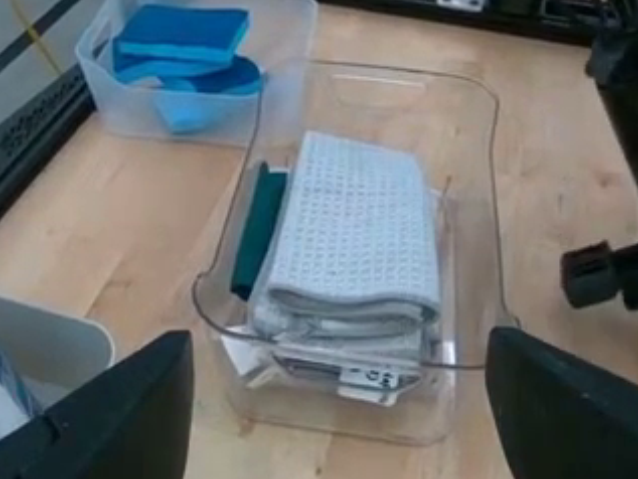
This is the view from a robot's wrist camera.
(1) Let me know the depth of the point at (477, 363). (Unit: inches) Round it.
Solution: It's roughly 17 inches from the lens.
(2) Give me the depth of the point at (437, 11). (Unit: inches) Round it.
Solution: Somewhere near 29 inches.
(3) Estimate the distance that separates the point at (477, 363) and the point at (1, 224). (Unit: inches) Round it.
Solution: 15 inches or so.
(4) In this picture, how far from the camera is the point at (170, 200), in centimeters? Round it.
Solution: The point at (170, 200) sits about 53 centimeters away.
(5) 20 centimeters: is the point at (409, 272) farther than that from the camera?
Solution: Yes.
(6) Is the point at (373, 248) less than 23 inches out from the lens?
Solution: Yes.
